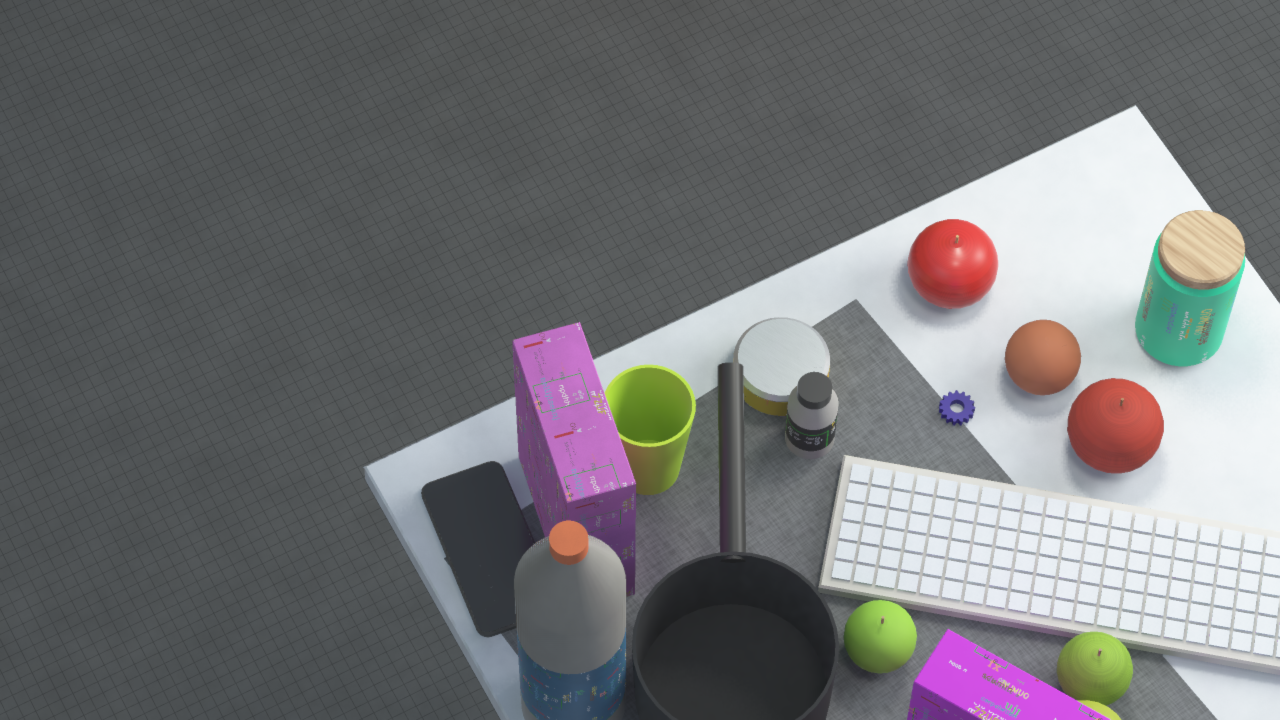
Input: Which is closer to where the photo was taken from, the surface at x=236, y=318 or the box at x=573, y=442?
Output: The box at x=573, y=442
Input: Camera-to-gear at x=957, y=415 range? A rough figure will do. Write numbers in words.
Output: Ten feet
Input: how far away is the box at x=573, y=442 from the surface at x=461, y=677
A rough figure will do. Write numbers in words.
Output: Four feet
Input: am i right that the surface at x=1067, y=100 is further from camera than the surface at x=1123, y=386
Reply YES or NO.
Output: YES
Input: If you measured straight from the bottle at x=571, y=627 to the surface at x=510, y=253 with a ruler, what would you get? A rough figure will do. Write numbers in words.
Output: Five feet
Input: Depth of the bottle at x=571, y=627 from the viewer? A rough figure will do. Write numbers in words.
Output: Nine feet
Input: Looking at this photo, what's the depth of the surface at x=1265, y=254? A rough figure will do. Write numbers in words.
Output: Fourteen feet
